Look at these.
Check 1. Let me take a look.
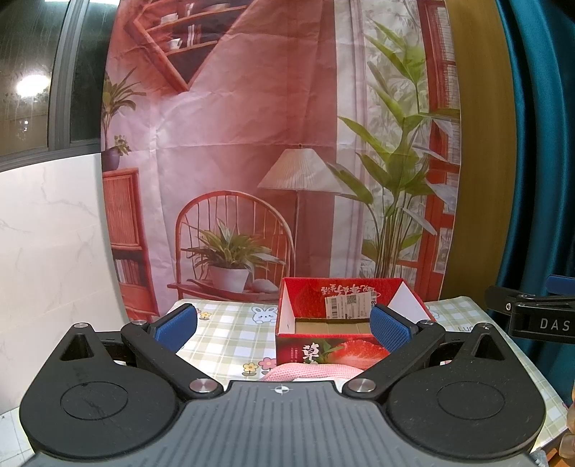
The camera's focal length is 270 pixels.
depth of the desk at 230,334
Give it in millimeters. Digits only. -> 615
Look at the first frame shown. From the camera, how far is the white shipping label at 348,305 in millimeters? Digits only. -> 638
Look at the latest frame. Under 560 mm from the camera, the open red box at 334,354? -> yes
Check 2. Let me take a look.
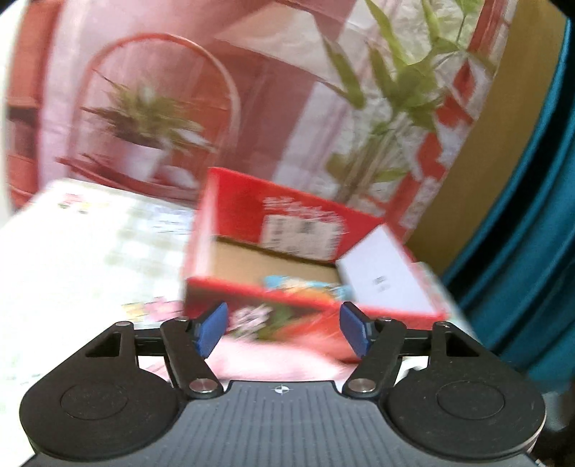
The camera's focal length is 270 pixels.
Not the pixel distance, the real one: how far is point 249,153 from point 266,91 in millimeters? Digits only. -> 137
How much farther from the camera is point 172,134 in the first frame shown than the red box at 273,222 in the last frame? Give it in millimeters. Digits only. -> 334
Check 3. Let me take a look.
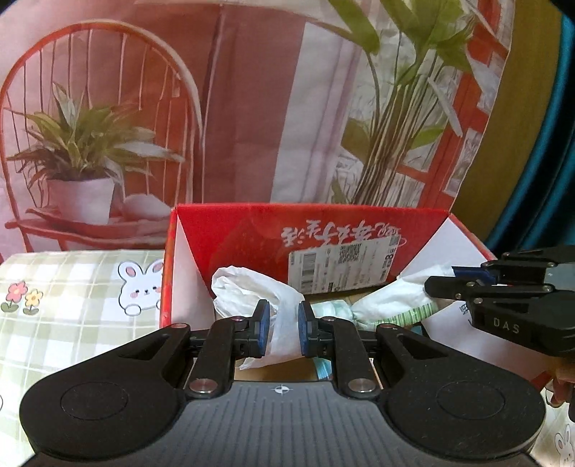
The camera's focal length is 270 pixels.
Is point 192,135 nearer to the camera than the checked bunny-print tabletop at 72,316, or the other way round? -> checked bunny-print tabletop at 72,316
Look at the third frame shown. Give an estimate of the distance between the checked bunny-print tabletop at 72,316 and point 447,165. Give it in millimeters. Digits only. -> 631
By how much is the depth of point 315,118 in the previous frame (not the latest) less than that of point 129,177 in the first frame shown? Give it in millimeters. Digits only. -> 316
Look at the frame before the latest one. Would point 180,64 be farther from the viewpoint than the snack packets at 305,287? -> yes
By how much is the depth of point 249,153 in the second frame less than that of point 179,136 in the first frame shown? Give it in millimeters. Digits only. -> 212
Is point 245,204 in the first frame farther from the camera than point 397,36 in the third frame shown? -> yes
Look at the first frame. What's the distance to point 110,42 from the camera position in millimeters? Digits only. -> 672
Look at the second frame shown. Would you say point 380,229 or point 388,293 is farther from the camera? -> point 380,229
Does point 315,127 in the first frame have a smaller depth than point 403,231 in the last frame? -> no
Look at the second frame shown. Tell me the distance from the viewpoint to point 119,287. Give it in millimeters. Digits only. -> 289
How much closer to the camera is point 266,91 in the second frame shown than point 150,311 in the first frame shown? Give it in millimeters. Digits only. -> 507
